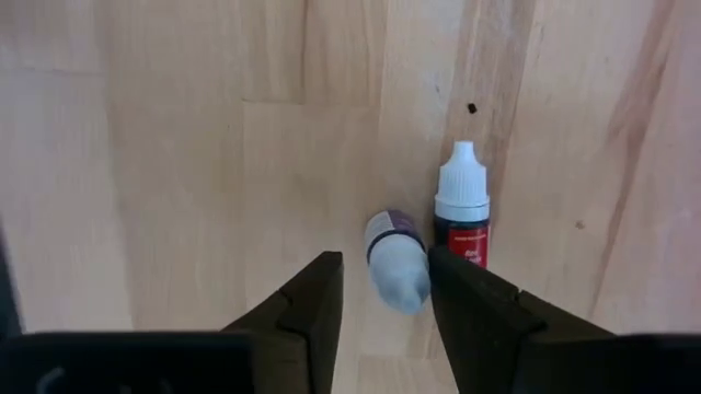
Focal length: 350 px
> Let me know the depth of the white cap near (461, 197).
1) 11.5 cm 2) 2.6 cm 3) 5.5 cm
1)
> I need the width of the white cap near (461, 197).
1.5 cm
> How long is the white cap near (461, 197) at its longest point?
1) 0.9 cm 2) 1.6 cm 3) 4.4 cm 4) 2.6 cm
4)
